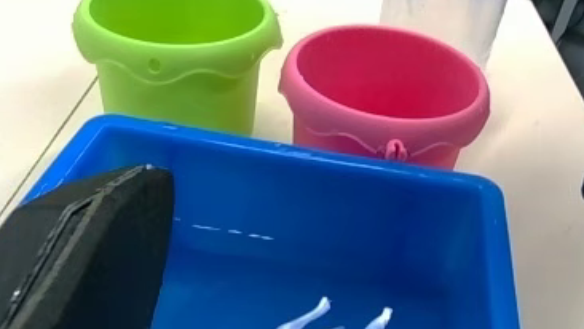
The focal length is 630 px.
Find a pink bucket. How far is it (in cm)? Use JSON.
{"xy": [386, 93], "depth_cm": 37.7}
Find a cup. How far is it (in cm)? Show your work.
Pixel: (174, 48)
Opposite edges: (73, 31), (259, 61)
Span in pixels = √((259 - 73)² + (61 - 31)²) = 188 px
Real span ≈ 9.5 cm
Depth = focal length · real span / span in pixels = 630 · 9.5 / 188 = 31.8 cm
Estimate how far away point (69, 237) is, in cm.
6.8
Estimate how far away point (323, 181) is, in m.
0.272
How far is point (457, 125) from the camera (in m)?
0.292
